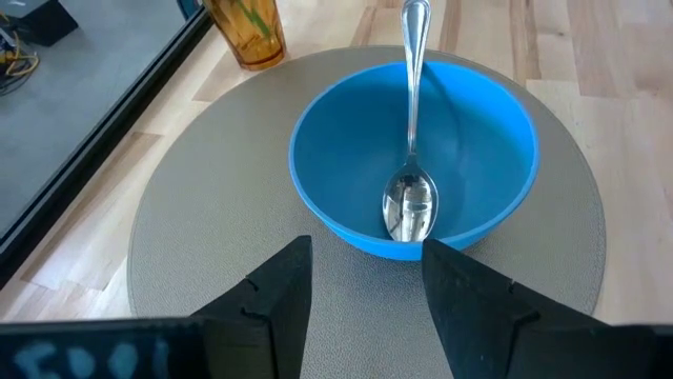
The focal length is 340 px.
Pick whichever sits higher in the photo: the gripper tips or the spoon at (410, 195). the spoon at (410, 195)
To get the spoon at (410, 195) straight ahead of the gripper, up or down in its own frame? down
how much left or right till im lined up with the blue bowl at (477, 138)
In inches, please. right by 3.5 in
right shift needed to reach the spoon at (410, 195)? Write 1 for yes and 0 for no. 1
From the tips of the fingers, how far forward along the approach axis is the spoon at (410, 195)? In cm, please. 12.7 cm
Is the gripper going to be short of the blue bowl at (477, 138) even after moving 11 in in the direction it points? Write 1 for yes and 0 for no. 0
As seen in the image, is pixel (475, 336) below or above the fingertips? below
